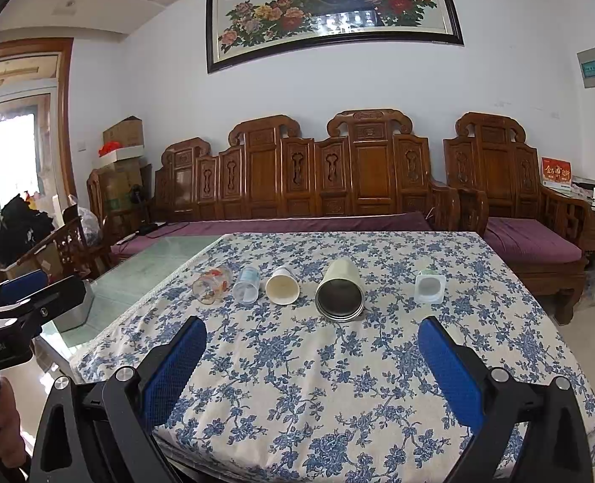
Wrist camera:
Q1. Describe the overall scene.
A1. Several cups and containers lie in a loose row on a cloth-covered table in a living room. Behind it are carved wooden seats with purple cushions, and a framed flower picture hangs on the white wall. Black gripper parts with blue pads reach in from the bottom of the view.

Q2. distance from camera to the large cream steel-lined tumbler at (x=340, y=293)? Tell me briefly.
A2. The depth is 478 mm.

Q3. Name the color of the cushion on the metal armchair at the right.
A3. The chair is wooden; its cushion is purple.

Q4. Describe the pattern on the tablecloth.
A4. It has a blue floral pattern with leafy stems on a pale background.

